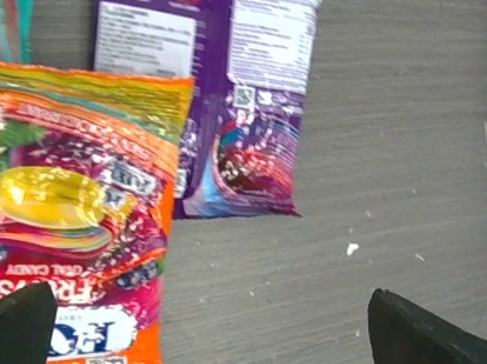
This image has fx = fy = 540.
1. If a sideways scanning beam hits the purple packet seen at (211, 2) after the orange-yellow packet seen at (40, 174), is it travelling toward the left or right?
right
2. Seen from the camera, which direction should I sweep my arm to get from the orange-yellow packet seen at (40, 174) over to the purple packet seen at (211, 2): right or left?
right
